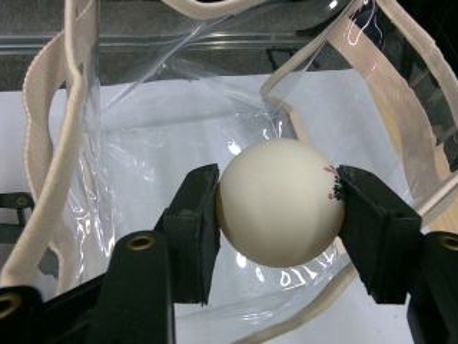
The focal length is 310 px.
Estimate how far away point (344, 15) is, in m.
0.268
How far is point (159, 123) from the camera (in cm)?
35.2
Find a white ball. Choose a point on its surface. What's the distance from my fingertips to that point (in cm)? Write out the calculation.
Where the fingertips would meet: pixel (277, 189), depth ≈ 11.2 cm
White ball: pixel (279, 204), depth ≈ 8.3 cm
Ahead = object depth − fingertip depth = 8.3 − 11.2 = -2.9 cm
Right of the fingertips ≈ -0.2 cm
Down from the fingertips ≈ 0.2 cm
Total distance = √(ahead² + right² + down²) = √((-2.9)² + (-0.2)² + 0.2²) = 2.9 cm
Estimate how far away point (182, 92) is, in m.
0.372
